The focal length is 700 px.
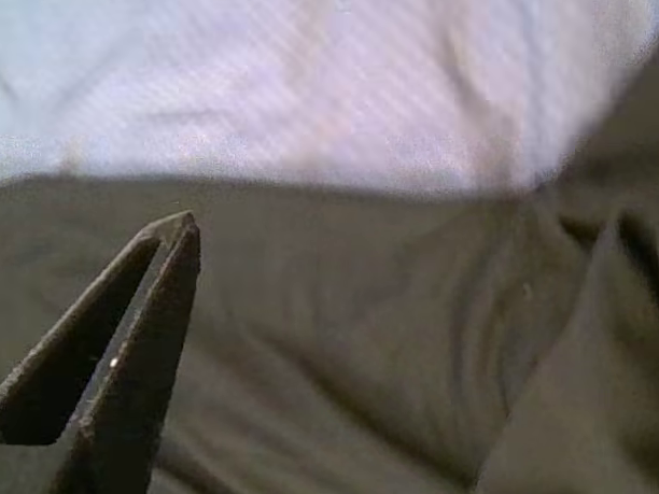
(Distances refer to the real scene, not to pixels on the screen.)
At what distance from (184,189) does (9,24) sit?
0.692ft

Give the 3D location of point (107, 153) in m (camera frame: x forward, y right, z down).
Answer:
(0.395, -0.123, -0.052)

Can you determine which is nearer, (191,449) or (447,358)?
(447,358)

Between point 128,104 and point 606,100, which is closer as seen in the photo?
point 606,100

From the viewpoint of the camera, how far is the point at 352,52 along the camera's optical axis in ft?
0.98

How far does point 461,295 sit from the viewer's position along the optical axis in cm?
25.7

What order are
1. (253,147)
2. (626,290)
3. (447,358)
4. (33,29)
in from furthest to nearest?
(33,29) → (253,147) → (447,358) → (626,290)

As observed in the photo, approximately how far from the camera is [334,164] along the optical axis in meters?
0.30

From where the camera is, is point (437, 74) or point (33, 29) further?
point (33, 29)

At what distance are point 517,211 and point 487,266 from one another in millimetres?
23

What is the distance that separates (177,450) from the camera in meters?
0.35

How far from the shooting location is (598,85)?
234mm

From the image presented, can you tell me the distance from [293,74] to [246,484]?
190 millimetres

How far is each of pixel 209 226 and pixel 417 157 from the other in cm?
11.1

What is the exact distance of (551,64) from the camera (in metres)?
0.24

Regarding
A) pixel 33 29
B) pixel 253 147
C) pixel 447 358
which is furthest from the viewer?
pixel 33 29

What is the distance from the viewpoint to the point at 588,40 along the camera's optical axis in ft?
0.78

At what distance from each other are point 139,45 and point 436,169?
0.653 feet

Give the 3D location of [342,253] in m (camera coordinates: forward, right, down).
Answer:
(0.290, 0.006, 0.003)

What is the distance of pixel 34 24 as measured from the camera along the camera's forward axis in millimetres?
441

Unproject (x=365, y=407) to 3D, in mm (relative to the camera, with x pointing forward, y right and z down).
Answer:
(285, 15, 67)

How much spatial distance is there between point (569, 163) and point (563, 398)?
3.08 inches

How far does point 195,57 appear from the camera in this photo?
0.36 m
